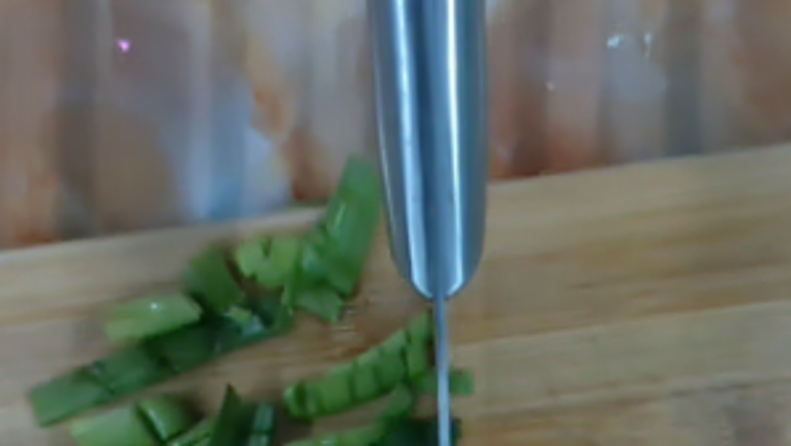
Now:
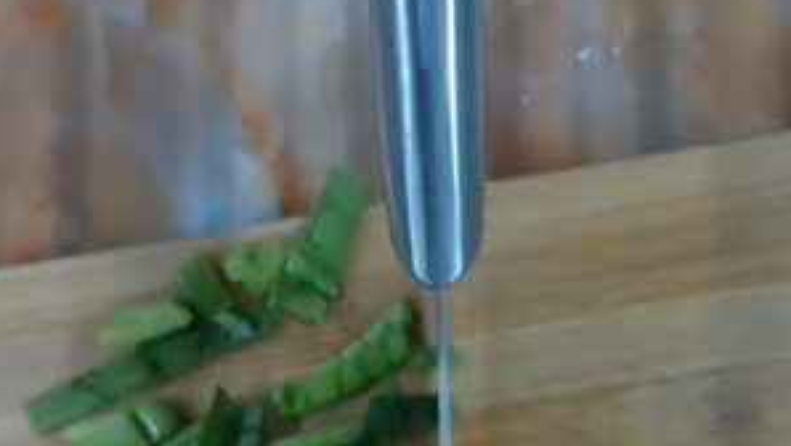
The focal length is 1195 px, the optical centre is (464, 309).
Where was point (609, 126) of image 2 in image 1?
[636, 120]
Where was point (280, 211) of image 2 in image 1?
[293, 196]
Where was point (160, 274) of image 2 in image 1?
[169, 264]
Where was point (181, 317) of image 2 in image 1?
[191, 311]
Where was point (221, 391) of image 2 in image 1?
[231, 391]
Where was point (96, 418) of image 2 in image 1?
[102, 411]
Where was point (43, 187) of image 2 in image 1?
[45, 160]
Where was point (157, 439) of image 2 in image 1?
[165, 436]
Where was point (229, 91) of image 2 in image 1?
[242, 66]
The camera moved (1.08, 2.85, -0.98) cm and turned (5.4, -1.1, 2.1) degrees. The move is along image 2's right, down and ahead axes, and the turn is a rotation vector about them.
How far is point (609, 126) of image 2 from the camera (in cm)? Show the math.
In image 1: (636, 120)
Lens distortion: small
Without the rotation = (636, 120) rotated by (-5.4, 1.1, -2.1) degrees = (653, 227)
Parallax in y = 227 - 126 = 101 px
Pixels from centre = 227 - 309 = -82 px
Depth = (focal length · move down - pixels from centre · move ahead) / parallax = (1195 · 2.85 - (-82) · (-0.98)) / 101 = (3405.75 - 80.36) / 101 = 3325.39 / 101 = 32.9 cm
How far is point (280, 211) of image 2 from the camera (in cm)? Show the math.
In image 1: (293, 196)
Lens distortion: small
Without the rotation = (293, 196) rotated by (-5.4, 1.1, -2.1) degrees = (315, 315)
Parallax in y = 315 - 211 = 104 px
Pixels from centre = 315 - 309 = 6 px
Depth = (focal length · move down - pixels from centre · move ahead) / parallax = (1195 · 2.85 - 6 · (-0.98)) / 104 = (3405.75 - (-5.88)) / 104 = 3411.63 / 104 = 32.8 cm
